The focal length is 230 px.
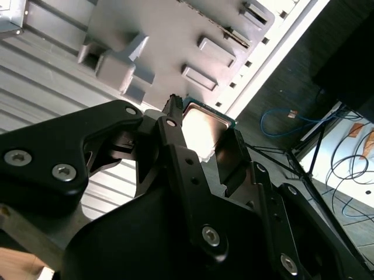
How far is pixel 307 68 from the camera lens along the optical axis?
1.220 meters

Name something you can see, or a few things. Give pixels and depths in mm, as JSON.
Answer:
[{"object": "parts tray", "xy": [164, 35], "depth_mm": 328}, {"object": "cpu", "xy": [206, 130], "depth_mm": 150}]

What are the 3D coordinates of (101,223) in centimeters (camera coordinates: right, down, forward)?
(-2.3, 2.3, 6.2)

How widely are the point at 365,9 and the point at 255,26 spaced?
1150mm

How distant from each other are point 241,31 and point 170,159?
0.300 meters

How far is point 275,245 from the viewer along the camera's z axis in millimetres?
74

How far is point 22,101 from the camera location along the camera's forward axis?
0.385 metres

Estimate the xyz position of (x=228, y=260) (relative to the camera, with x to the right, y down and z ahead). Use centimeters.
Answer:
(1.2, 3.6, 6.6)

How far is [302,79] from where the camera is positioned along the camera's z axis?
1.253 metres

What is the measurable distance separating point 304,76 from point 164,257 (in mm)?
1396

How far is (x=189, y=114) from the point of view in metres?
0.143

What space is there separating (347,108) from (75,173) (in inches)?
52.22

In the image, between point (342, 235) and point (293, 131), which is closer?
point (342, 235)

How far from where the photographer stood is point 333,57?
3.857 feet

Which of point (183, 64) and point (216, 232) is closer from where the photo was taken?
point (216, 232)

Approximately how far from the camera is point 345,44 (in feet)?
3.750

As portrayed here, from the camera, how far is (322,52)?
1174mm

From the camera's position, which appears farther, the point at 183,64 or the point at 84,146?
the point at 183,64
